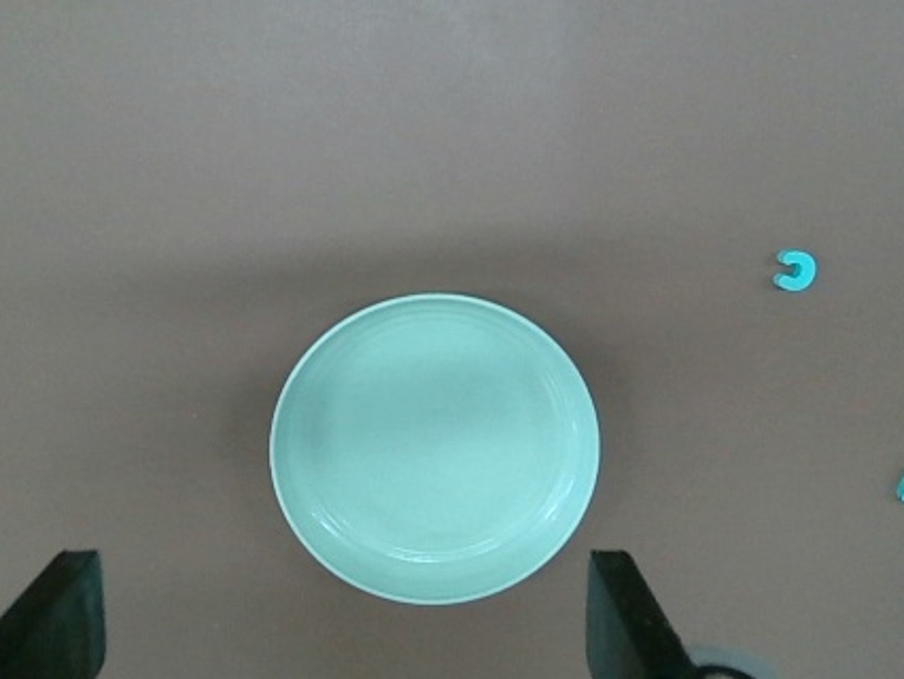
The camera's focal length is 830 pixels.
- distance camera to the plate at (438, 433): 20 in
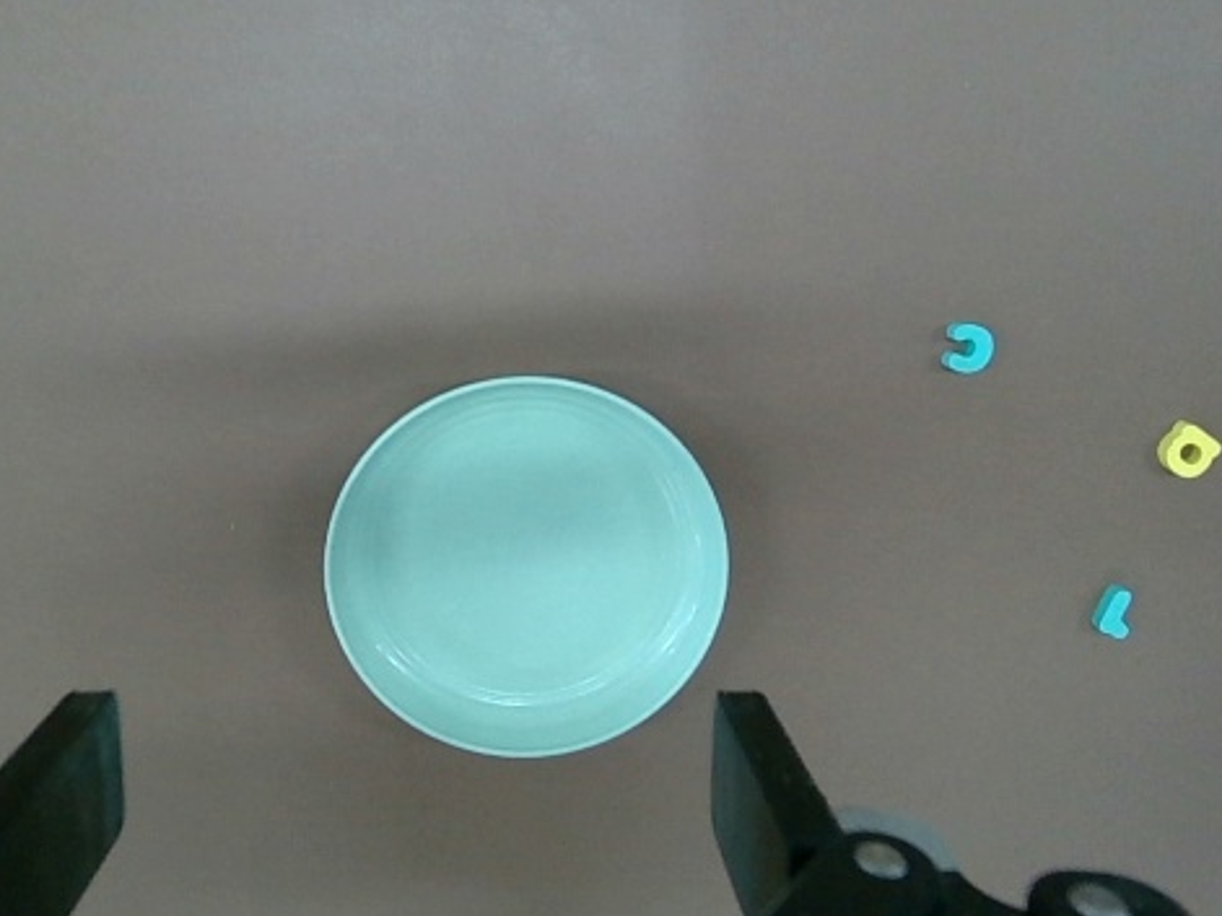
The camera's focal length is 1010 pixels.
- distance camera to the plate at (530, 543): 20 in
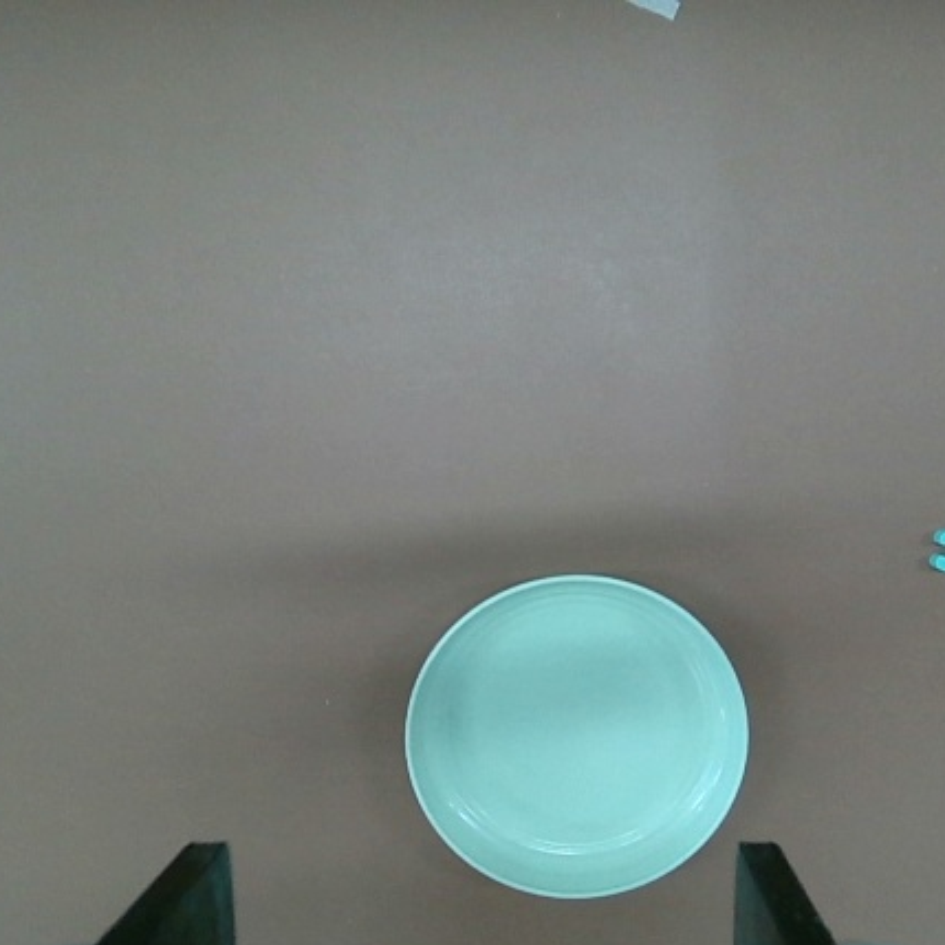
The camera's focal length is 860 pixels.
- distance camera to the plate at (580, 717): 20 in
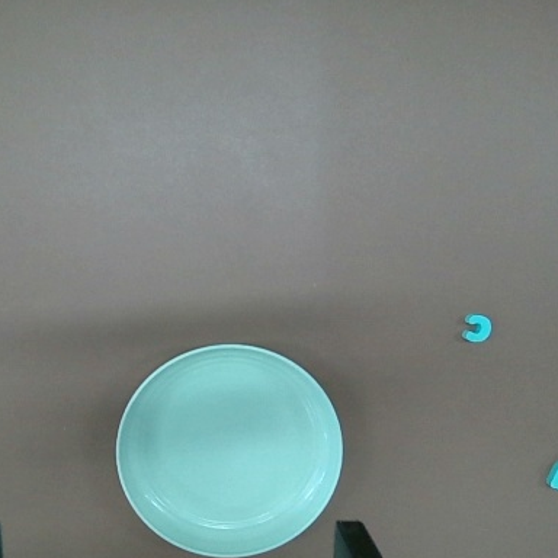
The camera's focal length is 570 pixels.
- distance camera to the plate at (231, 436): 20 in
